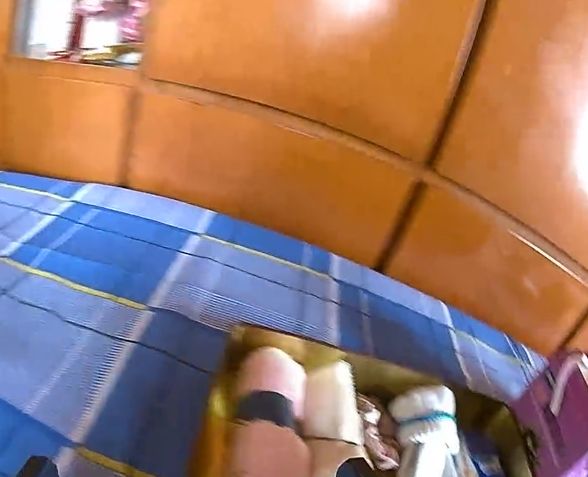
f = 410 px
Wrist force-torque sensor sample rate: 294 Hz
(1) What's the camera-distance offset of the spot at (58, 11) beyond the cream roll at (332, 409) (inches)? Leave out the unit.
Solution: 17.1
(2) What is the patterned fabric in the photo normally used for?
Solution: It is normally used to cover a surface such as a bed or table.
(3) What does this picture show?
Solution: An open box holding rolled-up pink, cream and white items sits on blue checked fabric in front of shiny orange-brown wooden panels.
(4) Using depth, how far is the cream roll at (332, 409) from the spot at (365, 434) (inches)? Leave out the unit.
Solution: 1.3
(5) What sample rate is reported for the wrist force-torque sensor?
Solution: 294 Hz
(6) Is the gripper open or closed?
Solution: Open, with its tips apart
